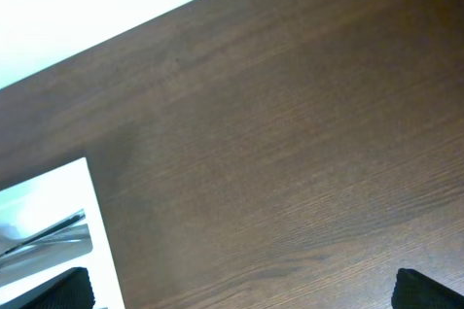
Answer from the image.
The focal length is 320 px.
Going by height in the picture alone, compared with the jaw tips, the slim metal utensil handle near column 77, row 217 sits higher.
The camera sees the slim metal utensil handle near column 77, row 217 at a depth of 41 cm.
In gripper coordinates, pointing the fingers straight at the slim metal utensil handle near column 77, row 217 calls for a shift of 22 cm to the left and 16 cm down.
